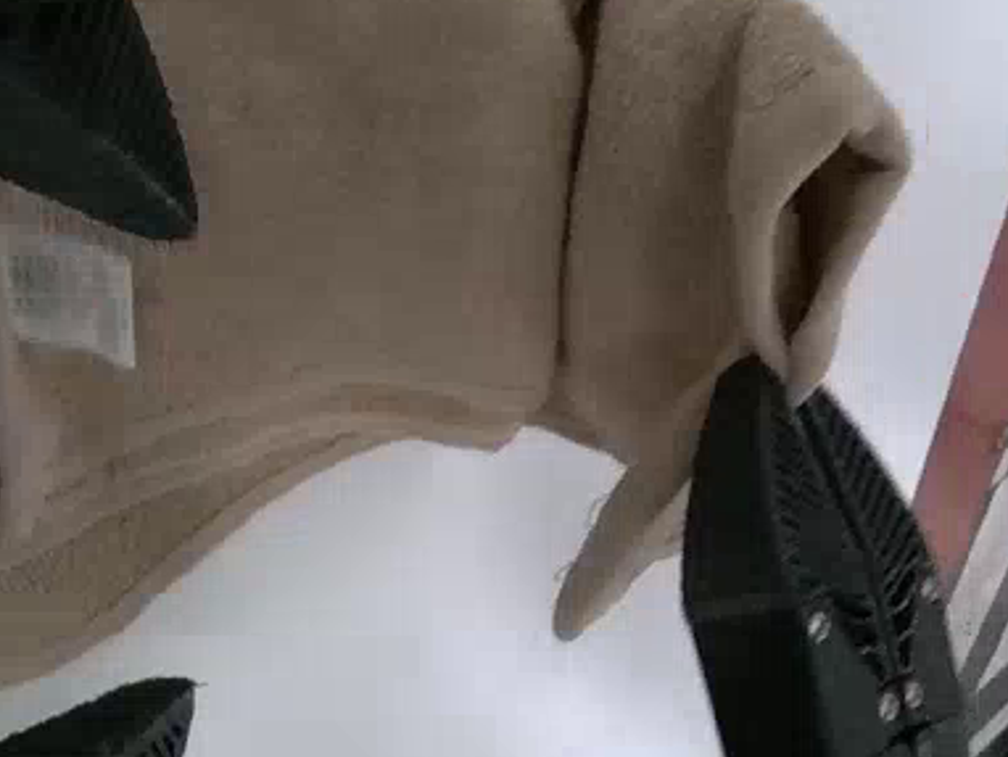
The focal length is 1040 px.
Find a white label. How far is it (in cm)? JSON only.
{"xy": [69, 288], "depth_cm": 24.3}
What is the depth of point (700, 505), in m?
0.20
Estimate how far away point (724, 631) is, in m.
0.20
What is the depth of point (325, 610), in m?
0.40
